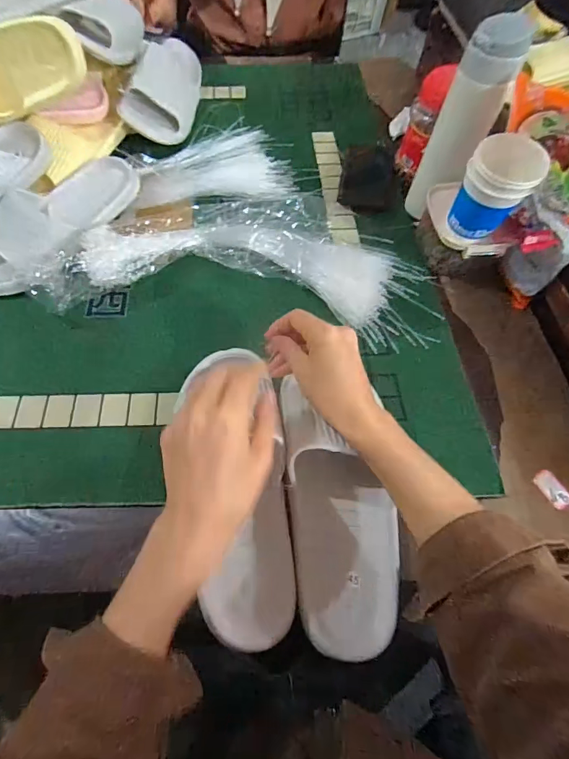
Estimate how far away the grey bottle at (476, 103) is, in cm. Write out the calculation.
Edge pixels: (521, 10), (416, 220)
True size: about 29.2 cm
Size in the image = sqrt((521 - 416)^2 + (220 - 10)^2) = 235 px
Focal length: about 410 px
Depth = focal length * true size / size in the image = 410 * 29.2 / 235 = 50.9 cm
